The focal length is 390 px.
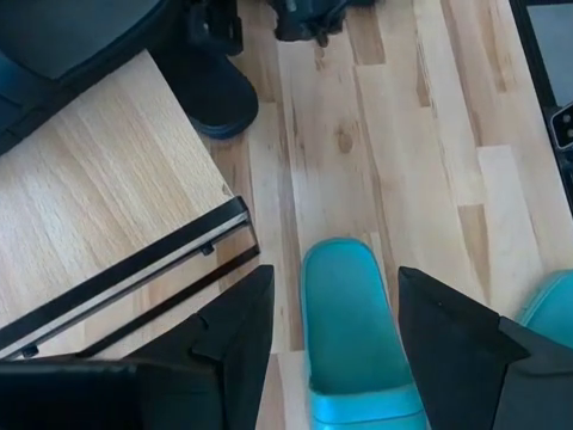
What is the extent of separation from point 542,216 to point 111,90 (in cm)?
45.3

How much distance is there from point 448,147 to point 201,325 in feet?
1.447

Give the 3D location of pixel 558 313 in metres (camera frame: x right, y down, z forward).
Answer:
(0.271, 0.098, 0.368)

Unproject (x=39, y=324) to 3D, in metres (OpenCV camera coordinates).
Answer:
(-0.143, 0.064, 0.230)

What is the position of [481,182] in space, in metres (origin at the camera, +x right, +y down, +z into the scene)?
(0.226, -0.038, 0.435)

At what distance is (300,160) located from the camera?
0.442m

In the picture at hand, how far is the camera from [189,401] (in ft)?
0.153

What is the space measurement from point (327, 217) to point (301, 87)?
0.165 metres

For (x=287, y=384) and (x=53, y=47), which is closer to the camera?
(x=53, y=47)

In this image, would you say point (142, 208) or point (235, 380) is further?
point (142, 208)

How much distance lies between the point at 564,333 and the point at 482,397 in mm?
395

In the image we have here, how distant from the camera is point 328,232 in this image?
42.0cm

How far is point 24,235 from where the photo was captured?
269 mm

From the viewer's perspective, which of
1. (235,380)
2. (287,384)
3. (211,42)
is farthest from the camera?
(287,384)

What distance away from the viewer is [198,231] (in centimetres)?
24.3

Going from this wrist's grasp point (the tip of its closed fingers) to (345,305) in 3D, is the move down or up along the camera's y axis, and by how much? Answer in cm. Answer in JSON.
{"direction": "down", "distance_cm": 7.0}

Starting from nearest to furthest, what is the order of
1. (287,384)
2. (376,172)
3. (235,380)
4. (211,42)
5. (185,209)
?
(235,380) → (185,209) → (211,42) → (287,384) → (376,172)

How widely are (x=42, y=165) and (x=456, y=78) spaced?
45.0 cm

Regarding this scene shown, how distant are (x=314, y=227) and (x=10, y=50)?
0.962ft

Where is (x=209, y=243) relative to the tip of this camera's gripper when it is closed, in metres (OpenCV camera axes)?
(-0.065, -0.002, 0.143)

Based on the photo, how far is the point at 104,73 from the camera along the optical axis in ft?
0.957

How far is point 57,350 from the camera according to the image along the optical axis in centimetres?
38.7

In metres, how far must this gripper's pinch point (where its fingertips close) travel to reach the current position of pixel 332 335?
0.286

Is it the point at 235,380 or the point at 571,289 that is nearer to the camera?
the point at 235,380

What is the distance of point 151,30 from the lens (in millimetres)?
289

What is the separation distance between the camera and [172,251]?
238 millimetres

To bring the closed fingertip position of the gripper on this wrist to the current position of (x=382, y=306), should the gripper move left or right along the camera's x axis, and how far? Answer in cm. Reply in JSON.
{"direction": "right", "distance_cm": 8.2}
